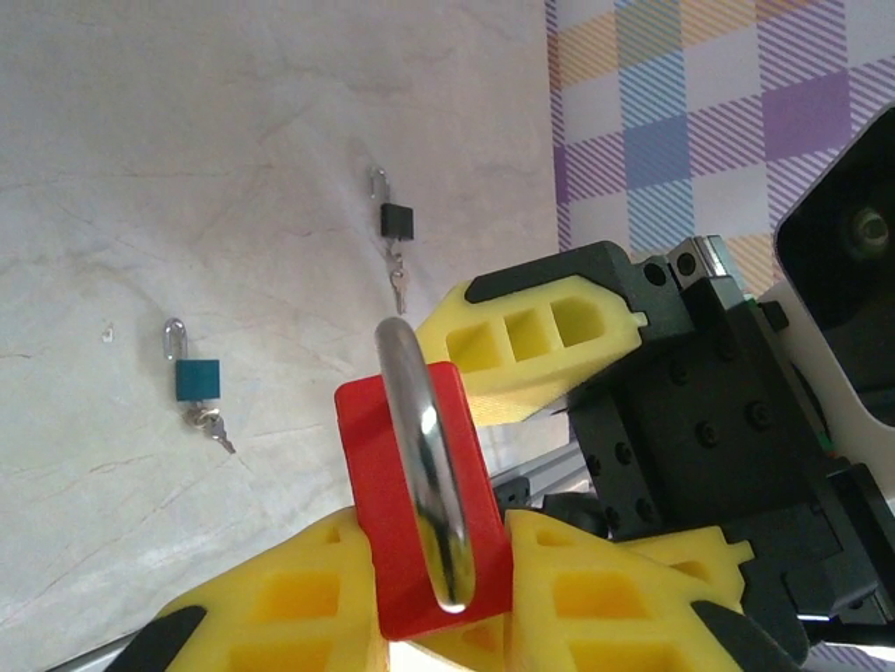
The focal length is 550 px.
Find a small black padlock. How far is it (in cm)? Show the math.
Position in the image: (399, 220)
Opposite edges: (383, 169), (401, 240)
Span in the image = √((401 - 383)² + (240 - 169)²) = 73 px
Real span ≈ 6.4 cm
Depth = focal length × real span / span in the image = 550 × 6.4 / 73 = 48.2 cm
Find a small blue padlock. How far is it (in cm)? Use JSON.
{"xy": [196, 378], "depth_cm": 32.6}
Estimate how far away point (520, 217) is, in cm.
68.1
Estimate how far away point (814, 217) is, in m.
0.096
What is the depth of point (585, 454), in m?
0.171
